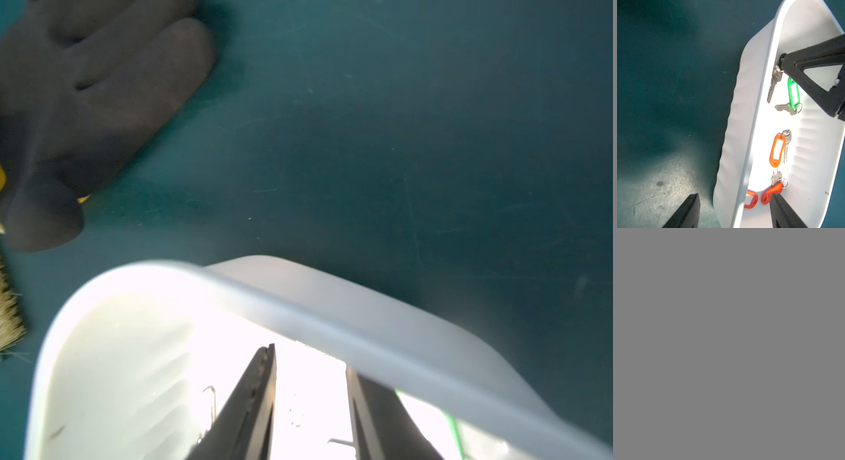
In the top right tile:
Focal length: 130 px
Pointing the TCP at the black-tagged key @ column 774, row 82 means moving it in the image up.
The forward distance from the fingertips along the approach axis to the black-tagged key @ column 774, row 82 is 11 cm.
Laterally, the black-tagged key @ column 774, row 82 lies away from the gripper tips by 5 cm to the right.
